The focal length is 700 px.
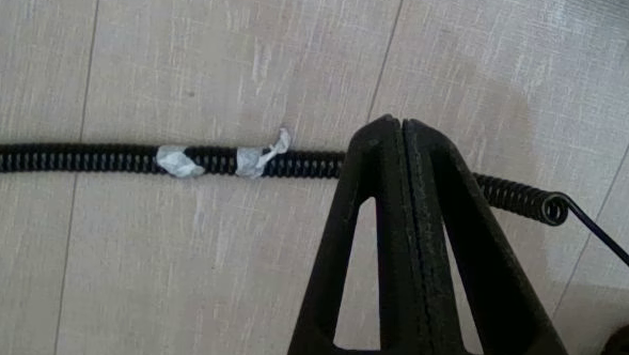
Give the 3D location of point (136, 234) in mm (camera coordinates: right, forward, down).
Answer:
(-141, 555, 44)

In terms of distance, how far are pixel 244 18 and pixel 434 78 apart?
142 mm

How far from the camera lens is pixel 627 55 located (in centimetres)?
49.5

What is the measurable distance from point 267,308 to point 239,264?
0.155 feet

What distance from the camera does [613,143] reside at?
52.2cm

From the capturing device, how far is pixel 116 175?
0.535m

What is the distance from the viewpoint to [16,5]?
0.486 metres

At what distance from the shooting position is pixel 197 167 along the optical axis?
1.673ft

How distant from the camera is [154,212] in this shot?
54.7cm

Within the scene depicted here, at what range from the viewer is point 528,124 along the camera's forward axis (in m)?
0.516

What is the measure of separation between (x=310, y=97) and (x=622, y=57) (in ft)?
0.749

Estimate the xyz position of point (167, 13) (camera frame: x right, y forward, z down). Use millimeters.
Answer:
(-103, 487, -114)

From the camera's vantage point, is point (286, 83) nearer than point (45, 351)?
Yes

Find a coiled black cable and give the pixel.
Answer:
[82, 158]

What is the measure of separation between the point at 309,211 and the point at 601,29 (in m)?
0.253

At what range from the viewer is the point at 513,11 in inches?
19.04

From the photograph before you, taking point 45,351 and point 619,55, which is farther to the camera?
point 45,351
